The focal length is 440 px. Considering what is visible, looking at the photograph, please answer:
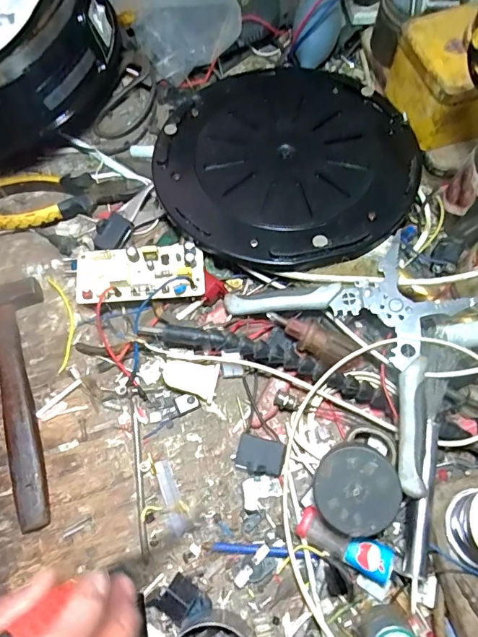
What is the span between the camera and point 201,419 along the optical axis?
0.381m

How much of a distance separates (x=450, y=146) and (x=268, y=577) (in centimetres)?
42.5

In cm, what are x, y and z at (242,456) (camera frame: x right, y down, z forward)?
(0.3, 11.0, 35.4)

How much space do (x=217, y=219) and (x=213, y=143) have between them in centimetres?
9.4

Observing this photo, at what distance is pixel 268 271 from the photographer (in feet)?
1.278

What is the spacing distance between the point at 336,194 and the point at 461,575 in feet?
1.028

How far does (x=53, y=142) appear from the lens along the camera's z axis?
1.561 ft

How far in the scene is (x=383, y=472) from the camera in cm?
30.2

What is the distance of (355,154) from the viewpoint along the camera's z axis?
0.422 metres

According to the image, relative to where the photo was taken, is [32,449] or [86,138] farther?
[86,138]

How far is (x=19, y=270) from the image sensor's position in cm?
44.1

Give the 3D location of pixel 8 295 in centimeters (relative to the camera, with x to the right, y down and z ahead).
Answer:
(-21.8, -2.2, 41.9)

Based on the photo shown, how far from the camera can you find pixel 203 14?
0.469 metres

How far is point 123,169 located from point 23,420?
0.270m

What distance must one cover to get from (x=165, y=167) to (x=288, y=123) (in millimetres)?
130

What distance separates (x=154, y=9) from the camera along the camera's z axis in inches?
18.36

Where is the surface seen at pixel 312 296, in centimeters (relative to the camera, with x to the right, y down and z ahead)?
(6.1, -1.8, 37.0)

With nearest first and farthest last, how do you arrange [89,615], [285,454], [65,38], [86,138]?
[89,615] < [285,454] < [65,38] < [86,138]

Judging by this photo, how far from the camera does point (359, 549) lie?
0.322 m

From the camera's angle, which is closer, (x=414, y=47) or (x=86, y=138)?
(x=414, y=47)

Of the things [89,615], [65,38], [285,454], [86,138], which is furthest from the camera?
[86,138]

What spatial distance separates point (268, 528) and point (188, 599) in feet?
0.247
